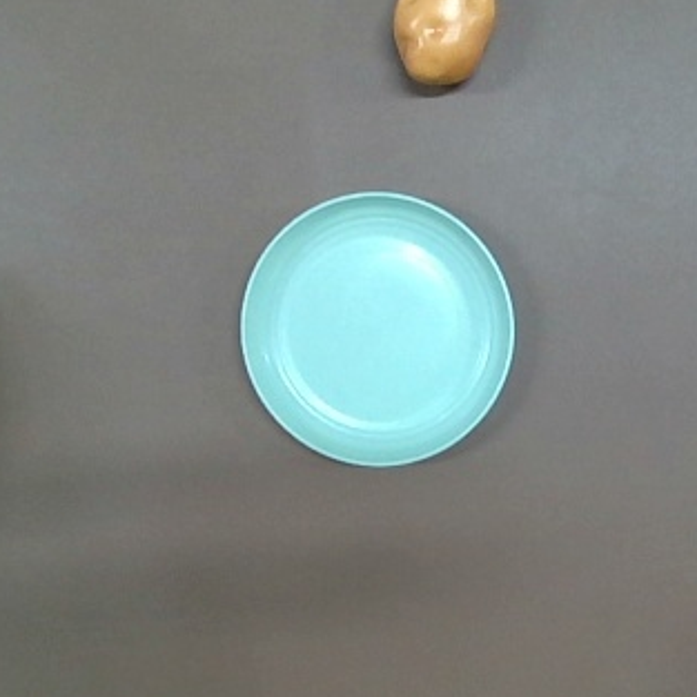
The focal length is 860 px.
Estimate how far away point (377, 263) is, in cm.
62.7
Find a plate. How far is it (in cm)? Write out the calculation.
Location: (375, 321)
Opposite edges: (281, 232), (475, 426)
Apparent span = √((475 − 281)² + (426 − 232)²) = 274 px
Real span ≈ 19.7 cm
Depth = focal length × real span / apparent span = 860 × 19.7 / 274 = 61.8 cm
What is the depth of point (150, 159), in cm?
62.7
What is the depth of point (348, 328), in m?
0.635
